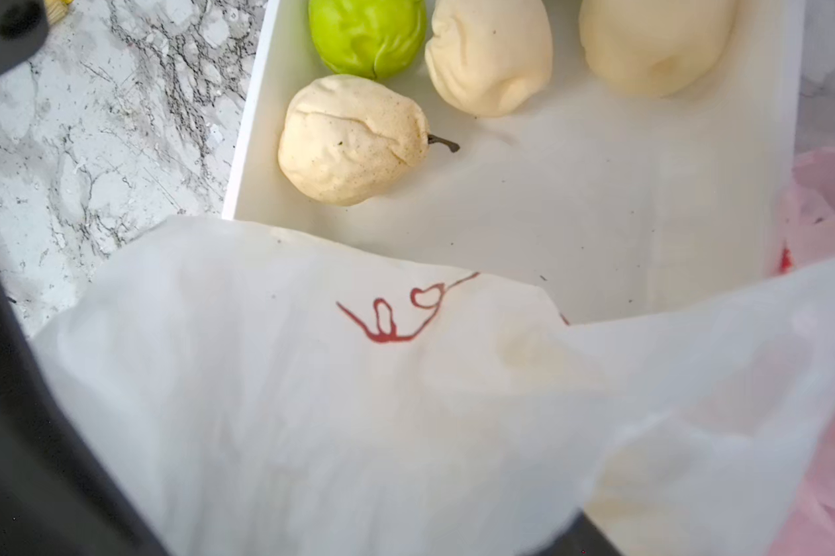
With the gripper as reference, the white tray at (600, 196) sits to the right.
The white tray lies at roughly 26.0 cm from the camera.
